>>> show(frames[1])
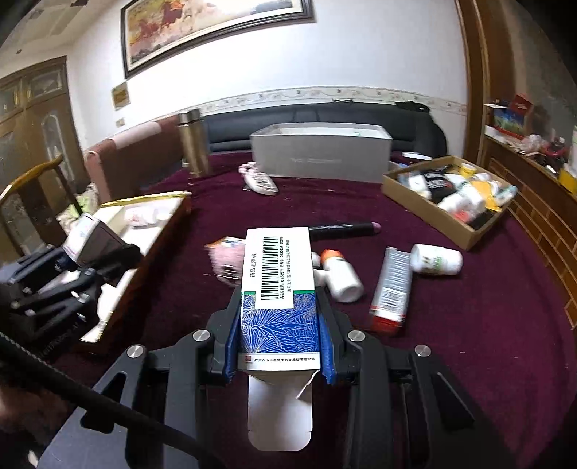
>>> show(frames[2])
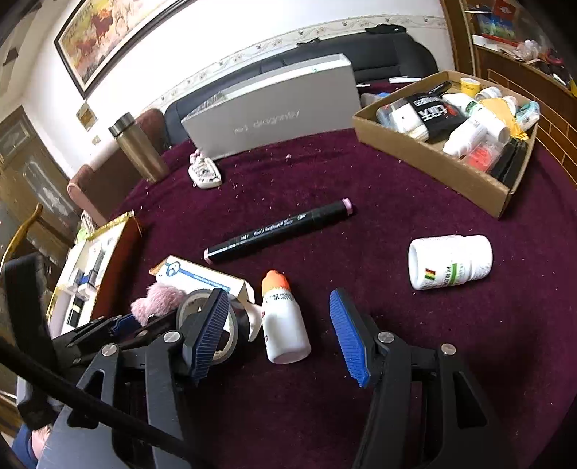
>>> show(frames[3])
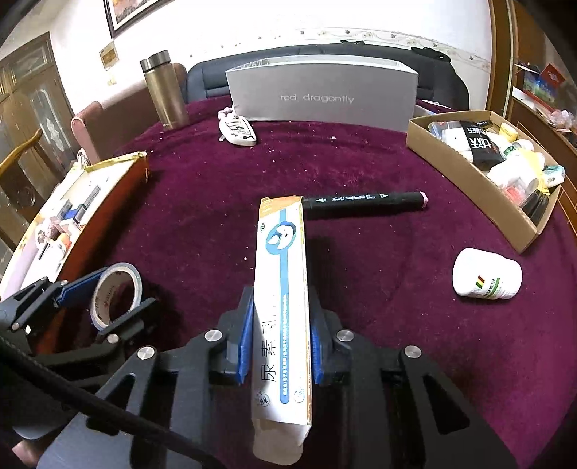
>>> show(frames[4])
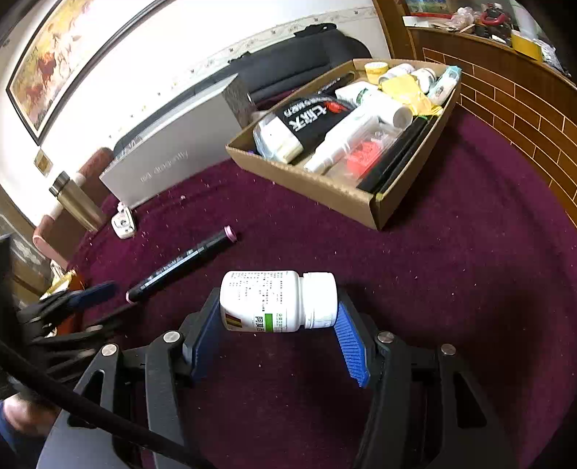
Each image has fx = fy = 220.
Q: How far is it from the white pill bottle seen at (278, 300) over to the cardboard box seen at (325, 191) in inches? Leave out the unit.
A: 3.5
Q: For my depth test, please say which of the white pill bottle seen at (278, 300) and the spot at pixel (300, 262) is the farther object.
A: spot at pixel (300, 262)
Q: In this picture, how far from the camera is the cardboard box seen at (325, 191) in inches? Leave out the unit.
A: 6.2
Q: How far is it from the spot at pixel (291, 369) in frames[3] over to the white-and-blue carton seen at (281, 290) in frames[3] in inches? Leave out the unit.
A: 1.4
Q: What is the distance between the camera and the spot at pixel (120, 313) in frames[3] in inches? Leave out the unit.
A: 5.6
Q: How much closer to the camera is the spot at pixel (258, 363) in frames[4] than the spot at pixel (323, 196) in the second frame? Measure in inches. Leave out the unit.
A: 3.9
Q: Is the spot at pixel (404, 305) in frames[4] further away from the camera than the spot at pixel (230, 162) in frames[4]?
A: No.
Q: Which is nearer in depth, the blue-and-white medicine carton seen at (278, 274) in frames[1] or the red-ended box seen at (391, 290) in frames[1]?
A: blue-and-white medicine carton
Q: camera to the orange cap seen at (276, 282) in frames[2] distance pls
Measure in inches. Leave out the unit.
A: 6.3
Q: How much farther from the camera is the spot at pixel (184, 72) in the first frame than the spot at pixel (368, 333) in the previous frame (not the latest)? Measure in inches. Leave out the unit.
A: 50.3
